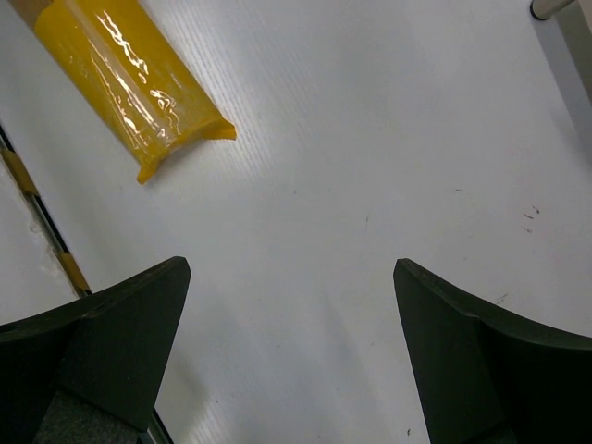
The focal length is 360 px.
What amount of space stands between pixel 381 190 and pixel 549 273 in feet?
0.648

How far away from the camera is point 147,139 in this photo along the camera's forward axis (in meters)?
0.283

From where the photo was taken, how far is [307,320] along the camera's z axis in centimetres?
33.0

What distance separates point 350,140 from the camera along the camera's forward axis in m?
0.334

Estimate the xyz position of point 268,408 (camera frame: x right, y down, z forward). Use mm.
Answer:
(-32, 170, 325)

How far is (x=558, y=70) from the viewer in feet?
1.199

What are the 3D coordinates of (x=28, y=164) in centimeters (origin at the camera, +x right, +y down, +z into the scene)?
(-22.8, -4.6, 29.7)

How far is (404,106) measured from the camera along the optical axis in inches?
13.45

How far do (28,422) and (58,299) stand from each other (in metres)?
0.275

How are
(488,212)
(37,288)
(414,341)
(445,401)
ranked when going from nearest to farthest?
(445,401) → (414,341) → (37,288) → (488,212)

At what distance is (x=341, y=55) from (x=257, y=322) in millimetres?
255

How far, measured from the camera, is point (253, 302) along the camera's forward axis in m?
0.323

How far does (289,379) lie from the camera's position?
0.327 m

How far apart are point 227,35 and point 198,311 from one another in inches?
9.59

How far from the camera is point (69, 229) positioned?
0.988 feet

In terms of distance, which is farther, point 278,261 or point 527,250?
point 527,250

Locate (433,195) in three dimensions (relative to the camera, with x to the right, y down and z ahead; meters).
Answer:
(0.123, -0.023, 0.346)

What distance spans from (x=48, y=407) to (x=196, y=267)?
250 mm

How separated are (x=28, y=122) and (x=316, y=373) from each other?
32.8 cm

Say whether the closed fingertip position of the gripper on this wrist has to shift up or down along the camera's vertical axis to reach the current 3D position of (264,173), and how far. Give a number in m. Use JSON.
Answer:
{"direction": "up", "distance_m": 0.060}

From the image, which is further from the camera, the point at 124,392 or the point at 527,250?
the point at 527,250

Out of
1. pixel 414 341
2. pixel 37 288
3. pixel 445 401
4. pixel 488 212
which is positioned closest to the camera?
pixel 445 401

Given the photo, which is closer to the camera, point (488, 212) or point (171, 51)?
point (171, 51)

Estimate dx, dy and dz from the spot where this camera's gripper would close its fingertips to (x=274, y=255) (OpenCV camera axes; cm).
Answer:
(-2.1, 1.3, 17.6)

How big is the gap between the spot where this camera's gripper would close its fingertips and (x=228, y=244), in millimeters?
181

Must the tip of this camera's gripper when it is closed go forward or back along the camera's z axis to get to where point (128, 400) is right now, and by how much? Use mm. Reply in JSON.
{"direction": "back", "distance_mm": 49}

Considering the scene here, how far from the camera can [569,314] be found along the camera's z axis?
36.8cm
